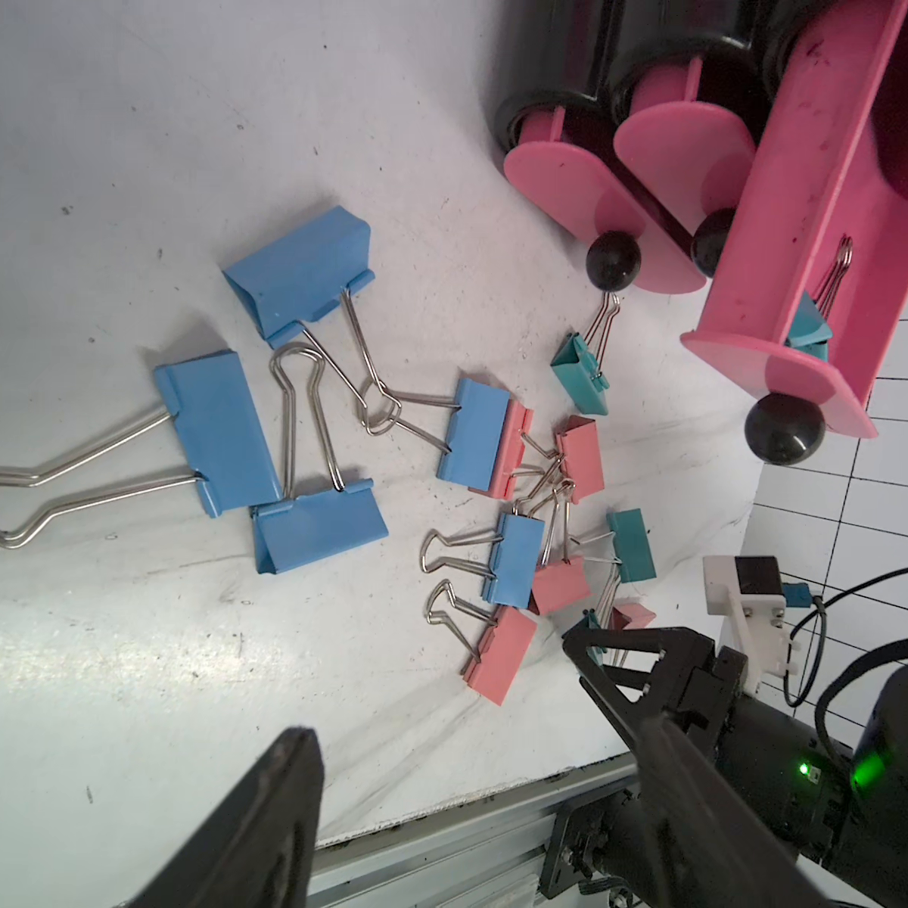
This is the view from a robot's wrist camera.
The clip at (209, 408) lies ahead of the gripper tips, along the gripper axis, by 0.095 m.
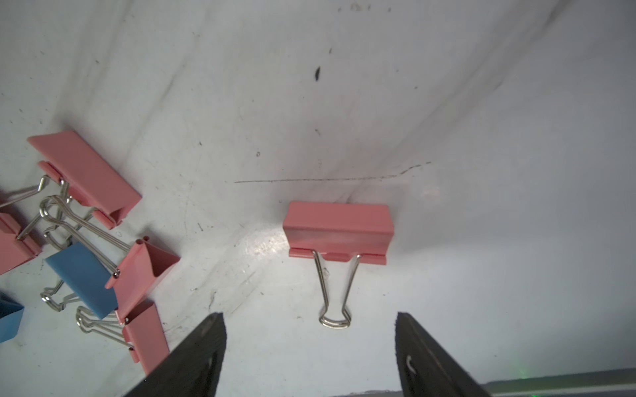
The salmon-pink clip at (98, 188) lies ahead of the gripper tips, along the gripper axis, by 0.042 m.
